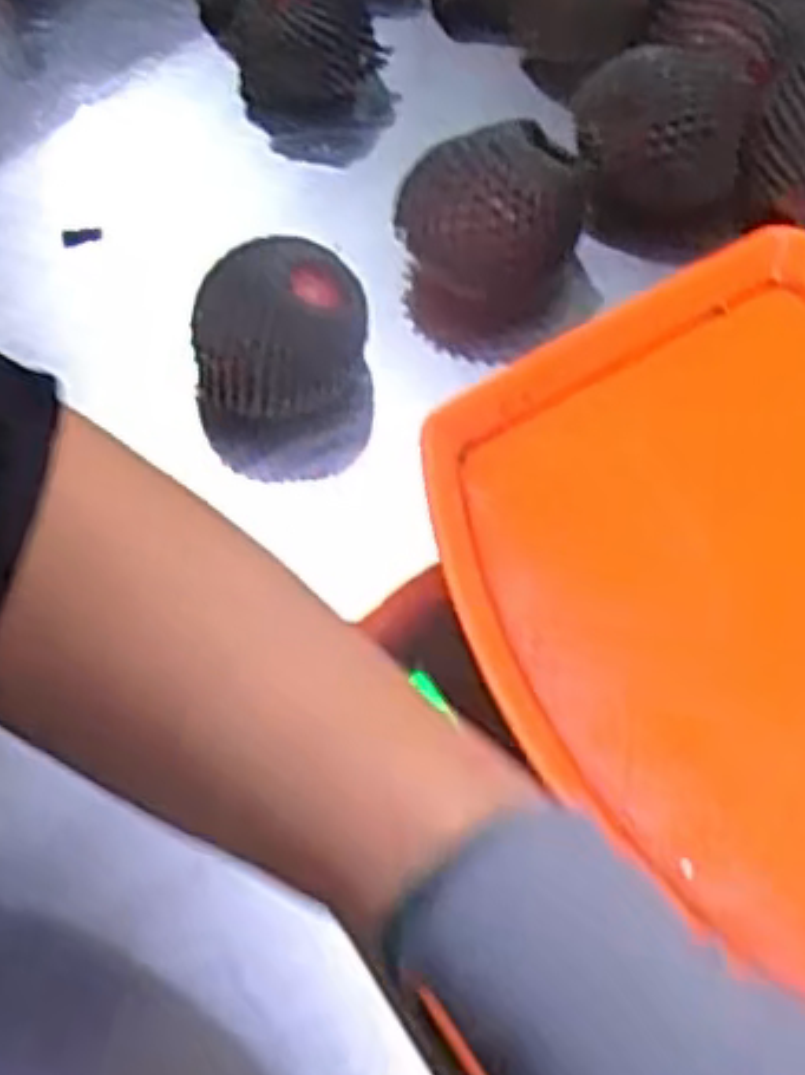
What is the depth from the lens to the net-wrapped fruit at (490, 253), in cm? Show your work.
Edge pixels: (484, 125), (482, 356)
Real span across the view ≈ 11.4 cm
Span in the image = √((484 − 482)² + (356 − 125)²) = 231 px
Focal length ≈ 1360 px
Distance = focal length × real span ÷ span in the image = 1360 × 11.4 ÷ 231 = 67.1 cm
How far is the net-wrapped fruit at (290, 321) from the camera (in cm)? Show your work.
Edge pixels: (279, 235), (279, 427)
Real span across the view ≈ 9.1 cm
Span in the image = 427 − 235 = 192 px
Distance = focal length × real span ÷ span in the image = 1360 × 9.1 ÷ 192 = 64.5 cm
